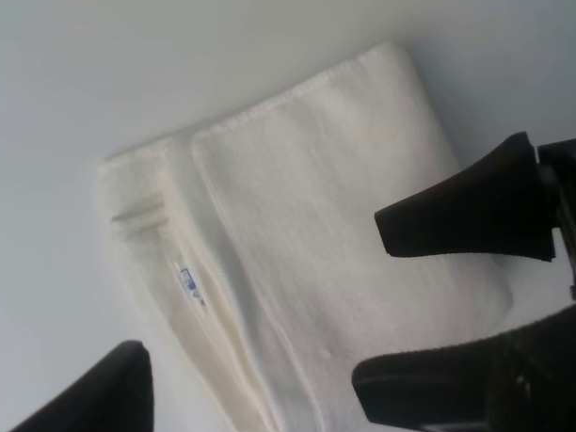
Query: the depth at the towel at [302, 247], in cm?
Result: Somewhere near 29.4 centimeters.
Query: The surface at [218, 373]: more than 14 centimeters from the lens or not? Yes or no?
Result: Yes
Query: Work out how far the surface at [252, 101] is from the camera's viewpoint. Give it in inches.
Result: Around 13.2 inches.
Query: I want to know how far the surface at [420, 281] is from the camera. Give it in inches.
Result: Roughly 11.3 inches from the viewpoint.
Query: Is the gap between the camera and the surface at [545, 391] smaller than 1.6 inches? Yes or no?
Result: No
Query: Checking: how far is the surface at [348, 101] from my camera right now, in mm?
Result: About 306 millimeters.
